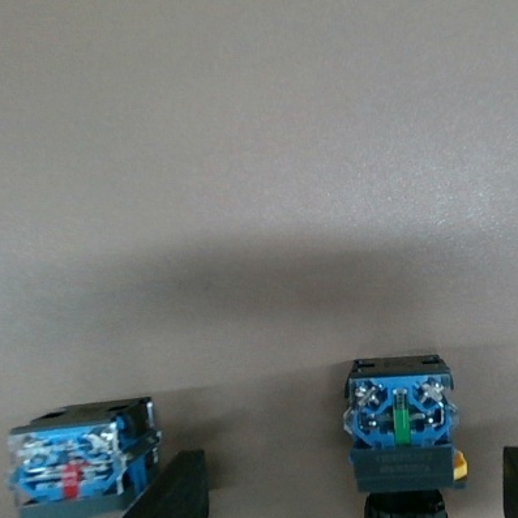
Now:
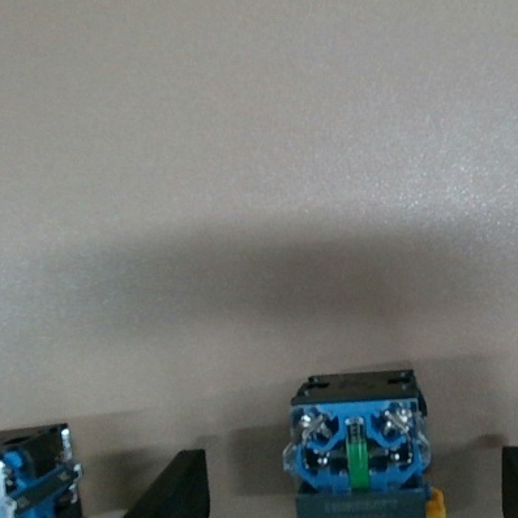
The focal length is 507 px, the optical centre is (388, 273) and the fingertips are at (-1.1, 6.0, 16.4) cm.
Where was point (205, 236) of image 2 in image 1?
[267, 244]
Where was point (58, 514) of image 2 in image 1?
[147, 470]
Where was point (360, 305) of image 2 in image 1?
[396, 303]
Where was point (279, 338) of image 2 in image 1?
[329, 329]
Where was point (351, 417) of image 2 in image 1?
[397, 388]
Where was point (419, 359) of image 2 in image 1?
[443, 346]
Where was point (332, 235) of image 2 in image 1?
[374, 245]
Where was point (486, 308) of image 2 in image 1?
[497, 306]
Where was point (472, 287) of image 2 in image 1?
[487, 289]
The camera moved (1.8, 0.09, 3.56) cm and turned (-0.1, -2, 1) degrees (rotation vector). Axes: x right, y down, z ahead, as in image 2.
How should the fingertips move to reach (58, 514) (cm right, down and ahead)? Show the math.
In image 1: (147, 470)
Lens distortion: small
Corrected for the turn = (147, 470) rotated by (0.1, 2, -1) degrees = (172, 470)
Disparity in x = 172 - 58 = 114 px
Pixels from centre = 172 - 388 = -216 px
Depth = (focal length · move right - pixels from centre · move ahead) / disparity = (507 · 1.8 - (-216) · 3.56) / 114 = (912.6 - (-768.96)) / 114 = 1681.56 / 114 = 14.8 cm
Right of the camera ≈ -9.8 cm
Down from the camera ≈ 7.1 cm
From the fingertips = (right, down, depth) - fingertips = (-9.8, 7.1, 14.8) - (-1.1, 6.0, 16.4) = (-8.7, 1.1, -1.6) cm
Between the fingers? no
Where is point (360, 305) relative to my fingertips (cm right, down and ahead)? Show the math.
In image 1: (396, 303)
Lens distortion: small
Corrected for the turn = (396, 303) rotated by (0.1, 2, -1) degrees = (414, 302)
Disparity in x = 414 - 360 = 54 px
Pixels from centre = 414 - 388 = 26 px
Depth = (focal length · move right - pixels from centre · move ahead) / disparity = (507 · 1.8 - 26 · 3.56) / 54 = (912.6 - 92.56) / 54 = 820.04 / 54 = 15.2 cm
Right of the camera = (x - centre x) · depth / focal length = (360 - 388) · 15.2 / 507 = -0.8 cm
Down from the camera = (y - centre y) · depth / focal length = (305 - 273) · 15.2 / 507 = 1.0 cm
From the fingertips = (right, down, depth) - fingertips = (-0.8, 1.0, 15.2) - (-1.1, 6.0, 16.4) = (0.3, -5.0, -1.2) cm
Between the fingers? no
